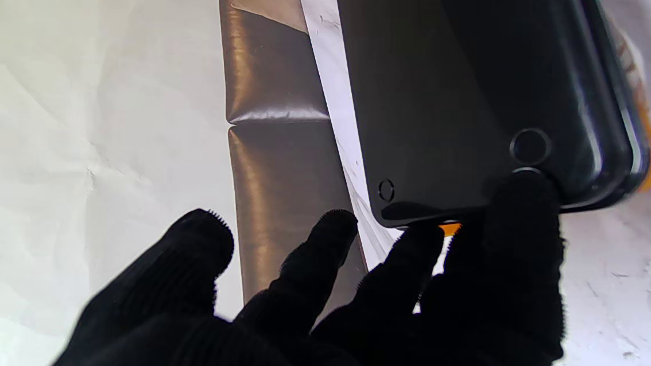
1. The spot at column 505, row 20 — depth in centimetres?
10.4
2. camera to the spot at column 192, row 283 distance pls
Answer in centimetres.
7.2
3. please estimate depth for the spot at column 195, row 250
Answer in centimetres.
7.9
4. Please tell me the depth of the spot at column 409, row 167 as seen from the camera. Answer in centimetres.
13.9
5. Find out if the spot at column 504, row 344 is farther than 10 cm from the camera
Yes or no?
No.
